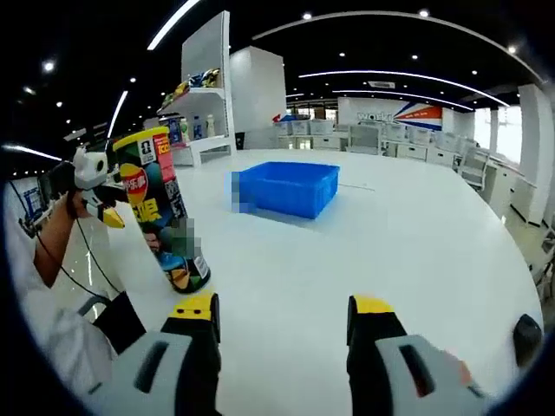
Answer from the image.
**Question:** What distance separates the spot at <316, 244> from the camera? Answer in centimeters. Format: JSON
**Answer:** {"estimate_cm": 29.3}

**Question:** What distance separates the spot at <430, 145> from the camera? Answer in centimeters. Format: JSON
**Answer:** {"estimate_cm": 164.8}

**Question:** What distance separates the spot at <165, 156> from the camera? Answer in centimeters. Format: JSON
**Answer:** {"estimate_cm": 15.2}

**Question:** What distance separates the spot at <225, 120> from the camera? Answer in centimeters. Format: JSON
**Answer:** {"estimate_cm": 118.8}

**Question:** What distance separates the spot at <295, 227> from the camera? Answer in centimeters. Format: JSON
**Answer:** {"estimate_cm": 34.5}

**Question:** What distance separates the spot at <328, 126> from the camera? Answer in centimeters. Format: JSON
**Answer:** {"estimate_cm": 247.2}

